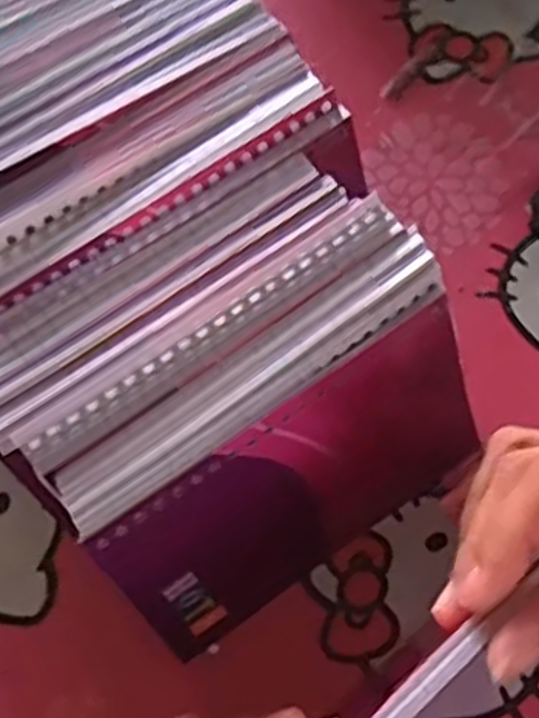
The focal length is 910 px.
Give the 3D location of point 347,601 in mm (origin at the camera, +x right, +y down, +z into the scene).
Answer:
(28, 85, 316)

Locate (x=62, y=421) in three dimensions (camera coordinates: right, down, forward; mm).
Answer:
(-58, 18, 267)

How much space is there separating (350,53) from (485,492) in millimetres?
229

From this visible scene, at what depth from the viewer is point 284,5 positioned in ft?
1.373

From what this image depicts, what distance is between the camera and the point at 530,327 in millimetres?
351

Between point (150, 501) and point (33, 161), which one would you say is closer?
point (150, 501)

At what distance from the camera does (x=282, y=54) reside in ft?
1.029

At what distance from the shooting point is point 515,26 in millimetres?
406

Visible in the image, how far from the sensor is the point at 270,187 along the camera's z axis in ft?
0.966

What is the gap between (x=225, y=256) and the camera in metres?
0.285

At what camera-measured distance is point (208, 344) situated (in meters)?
0.274

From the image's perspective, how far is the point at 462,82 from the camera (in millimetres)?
397

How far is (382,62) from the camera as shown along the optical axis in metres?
0.402

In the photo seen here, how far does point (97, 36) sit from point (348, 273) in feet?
0.411

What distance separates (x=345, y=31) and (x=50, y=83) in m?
0.150

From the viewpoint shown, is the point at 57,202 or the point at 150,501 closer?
the point at 150,501

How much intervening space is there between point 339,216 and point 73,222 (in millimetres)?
83

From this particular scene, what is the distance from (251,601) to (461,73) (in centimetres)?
24.1

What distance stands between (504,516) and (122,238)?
14.3cm

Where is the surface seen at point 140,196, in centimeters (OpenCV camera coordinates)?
(-3.9, -5.0, 29.3)
